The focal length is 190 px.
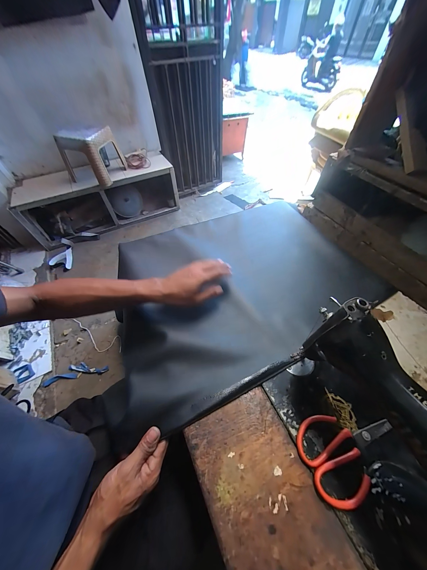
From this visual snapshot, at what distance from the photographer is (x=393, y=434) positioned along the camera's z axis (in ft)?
1.003

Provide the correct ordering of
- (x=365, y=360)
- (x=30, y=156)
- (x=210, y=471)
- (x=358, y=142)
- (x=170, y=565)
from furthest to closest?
1. (x=30, y=156)
2. (x=358, y=142)
3. (x=170, y=565)
4. (x=210, y=471)
5. (x=365, y=360)

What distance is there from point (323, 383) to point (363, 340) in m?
0.182

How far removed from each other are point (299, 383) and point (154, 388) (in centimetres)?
26.5

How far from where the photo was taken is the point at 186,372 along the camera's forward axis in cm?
35.7

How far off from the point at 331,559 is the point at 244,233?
62.3cm

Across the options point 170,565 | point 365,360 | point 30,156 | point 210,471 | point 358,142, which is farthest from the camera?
point 30,156

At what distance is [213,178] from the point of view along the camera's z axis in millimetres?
2285

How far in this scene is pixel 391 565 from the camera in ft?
0.743

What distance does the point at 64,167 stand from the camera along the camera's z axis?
4.444 feet

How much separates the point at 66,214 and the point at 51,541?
5.780 feet

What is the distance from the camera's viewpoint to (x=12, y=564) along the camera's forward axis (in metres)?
0.186

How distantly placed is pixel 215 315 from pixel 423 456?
32.8 centimetres

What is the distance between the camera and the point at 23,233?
1370mm

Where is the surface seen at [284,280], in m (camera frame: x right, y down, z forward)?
(0.189, -0.011, 0.509)

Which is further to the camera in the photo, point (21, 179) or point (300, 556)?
point (21, 179)

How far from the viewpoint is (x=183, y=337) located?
397 mm

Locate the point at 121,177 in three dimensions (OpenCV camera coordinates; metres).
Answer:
(-0.679, -0.795, 1.418)

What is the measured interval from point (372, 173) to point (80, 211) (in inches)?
69.75

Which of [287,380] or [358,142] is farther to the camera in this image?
[358,142]

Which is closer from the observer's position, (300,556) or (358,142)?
(300,556)

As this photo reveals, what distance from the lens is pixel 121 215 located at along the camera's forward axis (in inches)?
63.77

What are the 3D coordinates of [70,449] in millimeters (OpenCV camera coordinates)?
(-237, 272, 318)
